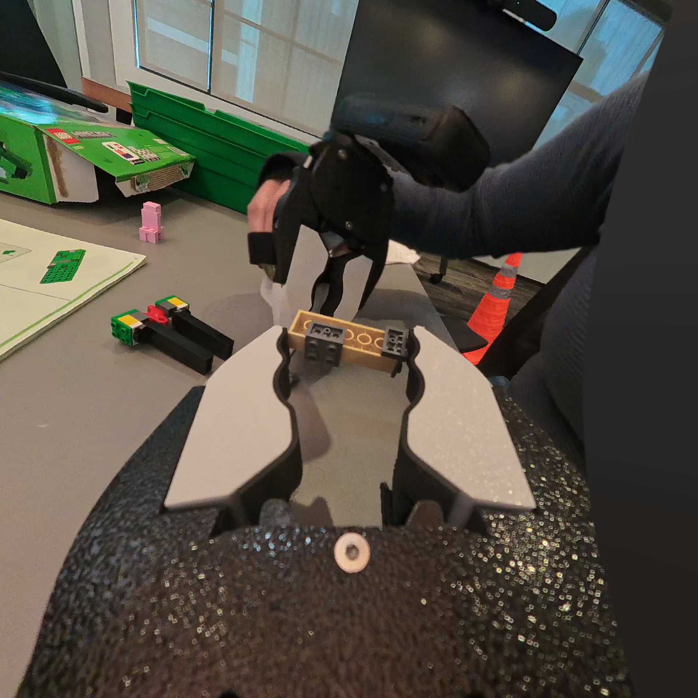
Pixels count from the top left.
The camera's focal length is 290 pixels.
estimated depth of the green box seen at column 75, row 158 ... 32 centimeters.
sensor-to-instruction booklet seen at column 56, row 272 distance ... 24 centimeters.
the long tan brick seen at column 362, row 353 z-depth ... 12 centimeters.
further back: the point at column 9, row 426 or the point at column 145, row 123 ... The point at column 145, row 123.
